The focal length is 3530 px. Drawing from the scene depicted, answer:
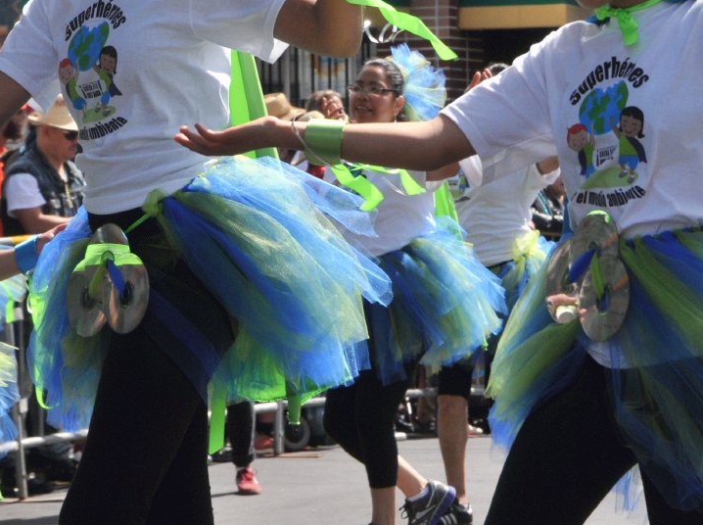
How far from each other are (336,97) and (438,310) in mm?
3598

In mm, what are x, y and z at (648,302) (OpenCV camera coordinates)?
(595, 79, 7073)

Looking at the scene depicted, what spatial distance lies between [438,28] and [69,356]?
25024 mm

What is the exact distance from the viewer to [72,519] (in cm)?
734

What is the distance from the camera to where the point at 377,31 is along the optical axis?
31.1 metres

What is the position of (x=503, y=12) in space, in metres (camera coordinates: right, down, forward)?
(1.40, -2.30, 32.51)

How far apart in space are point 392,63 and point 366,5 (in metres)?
9.99

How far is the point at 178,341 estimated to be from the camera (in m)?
7.60

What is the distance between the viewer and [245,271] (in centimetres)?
784

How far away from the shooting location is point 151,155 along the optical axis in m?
7.85

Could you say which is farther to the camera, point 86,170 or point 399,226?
point 399,226

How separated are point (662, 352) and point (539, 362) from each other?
508mm

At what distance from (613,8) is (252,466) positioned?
15.0 meters

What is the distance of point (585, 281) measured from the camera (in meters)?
7.25

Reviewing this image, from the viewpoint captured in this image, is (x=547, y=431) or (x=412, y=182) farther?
(x=412, y=182)

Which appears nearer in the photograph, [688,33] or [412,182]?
[688,33]

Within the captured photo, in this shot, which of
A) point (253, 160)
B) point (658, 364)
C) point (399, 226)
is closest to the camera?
point (658, 364)

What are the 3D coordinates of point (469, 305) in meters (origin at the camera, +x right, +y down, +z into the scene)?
(0.55, 0.20, 16.41)

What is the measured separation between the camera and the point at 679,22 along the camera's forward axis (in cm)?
725

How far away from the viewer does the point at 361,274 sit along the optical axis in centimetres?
818

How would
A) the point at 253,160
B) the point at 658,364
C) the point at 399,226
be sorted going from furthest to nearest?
the point at 399,226, the point at 253,160, the point at 658,364

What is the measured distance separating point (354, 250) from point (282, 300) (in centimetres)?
57

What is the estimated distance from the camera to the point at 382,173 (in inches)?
649
